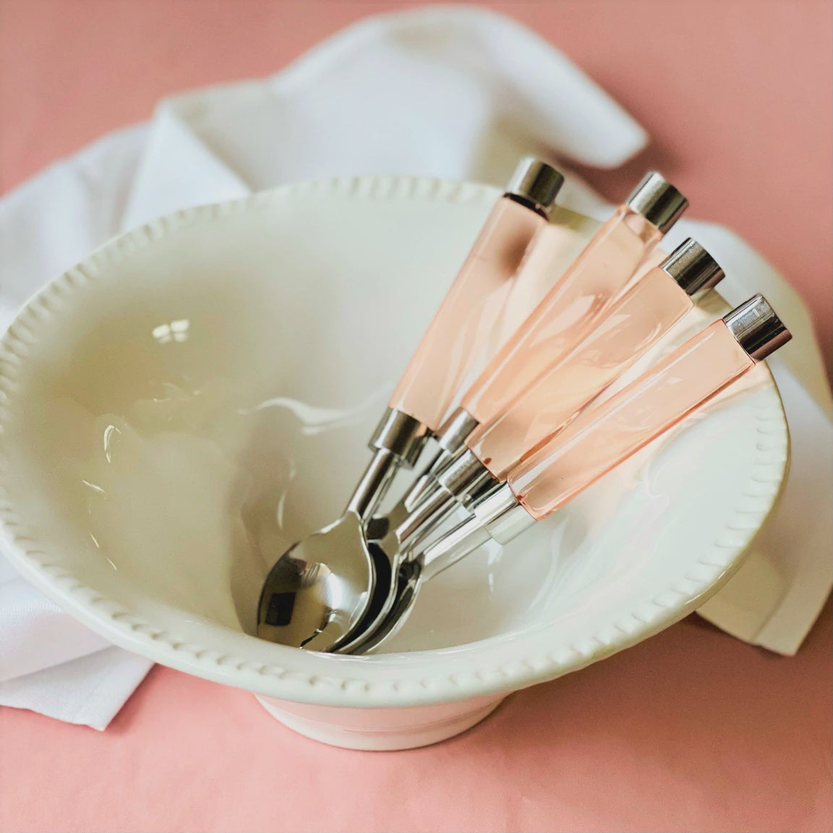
<question>What would you say the width of the silver end cap at (757,327) is (inches)? Reply in plain English.</question>
<answer>Just about 0.6 in.</answer>
<question>Depth reading at the bowl base (inches)? Reply in plain English.</question>
<answer>Approximately 13.9 in.</answer>
<question>how wide would u say the pink acrylic handle at (629,421) is
Answer in inches. Reply in plain English.</question>
<answer>Around 0.6 in across.</answer>
<question>How long is the pink acrylic handle at (629,421) (inches)? Reply in plain English.</question>
<answer>Estimated 2.7 in.</answer>
<question>How far away from the viewer does the pink acrylic handle at (629,421) sit (inches)? Reply in plain English.</question>
<answer>I'd say 14.0 in.</answer>
